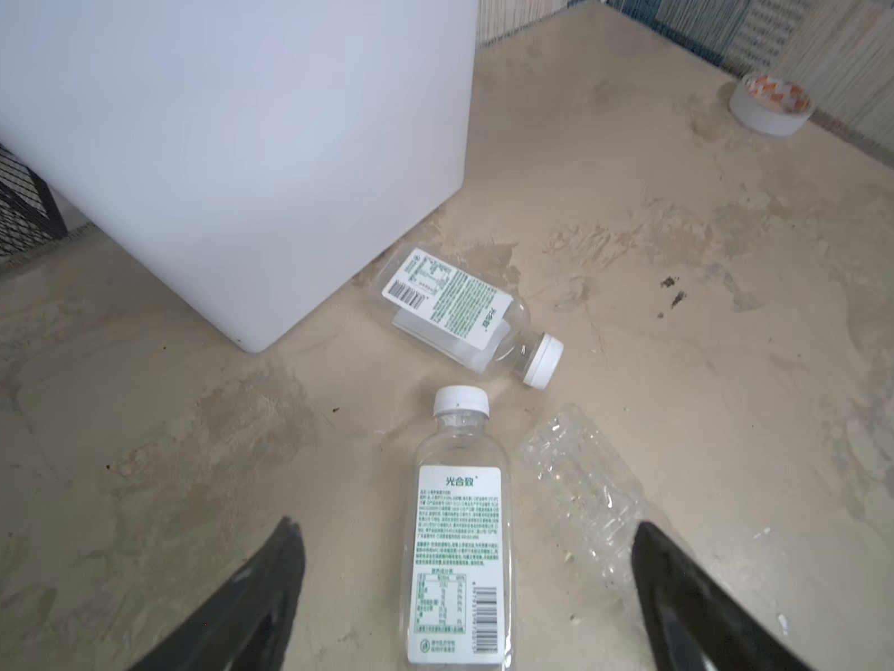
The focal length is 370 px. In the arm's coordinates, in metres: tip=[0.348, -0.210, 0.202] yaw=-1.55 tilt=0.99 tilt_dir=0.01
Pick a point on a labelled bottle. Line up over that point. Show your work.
Labelled bottle: pixel (456, 616)
Spot straight below the gripper: (459, 550)
Gap right in the picture ≈ -0.002 m
Gap up in the picture ≈ -0.029 m
Picture right, in the arm's axes = (cos(yaw), sin(yaw)) = (cos(-1.55), sin(-1.55)) = (0.021, -1.000)
Picture up, in the arm's axes = (-sin(yaw), cos(yaw)) = (1.000, 0.021)
Move = gap right × picture right + gap up × picture up = -0.002 × (0.021, -1.000) + (-0.029) × (1.000, 0.021) = (-0.029, 0.001) m
New position = tip + move = (0.348, -0.210) + (-0.029, 0.001) = (0.319, -0.209) m
Distance to move = √((-0.029)² + 0.001²) = 0.029 m
Lined up before the move (within 0.02 m)? 0.029 ≥ 0.02, so no
